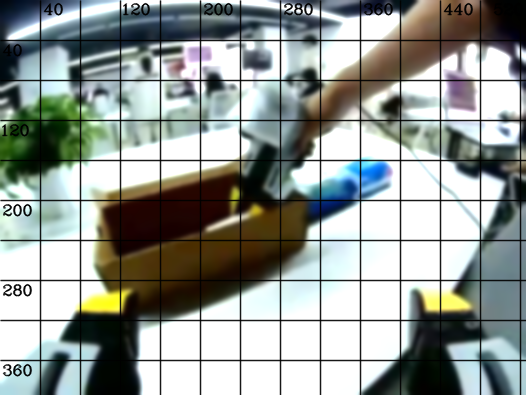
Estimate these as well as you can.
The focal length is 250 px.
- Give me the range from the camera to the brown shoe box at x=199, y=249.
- 285 mm.
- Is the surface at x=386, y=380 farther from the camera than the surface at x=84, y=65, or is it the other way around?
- My answer is the surface at x=84, y=65.
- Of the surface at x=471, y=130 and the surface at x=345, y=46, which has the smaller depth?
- The surface at x=471, y=130.
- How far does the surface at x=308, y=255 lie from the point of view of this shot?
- Its depth is about 367 mm.
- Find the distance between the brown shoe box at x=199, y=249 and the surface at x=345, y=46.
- I get 6449 mm.
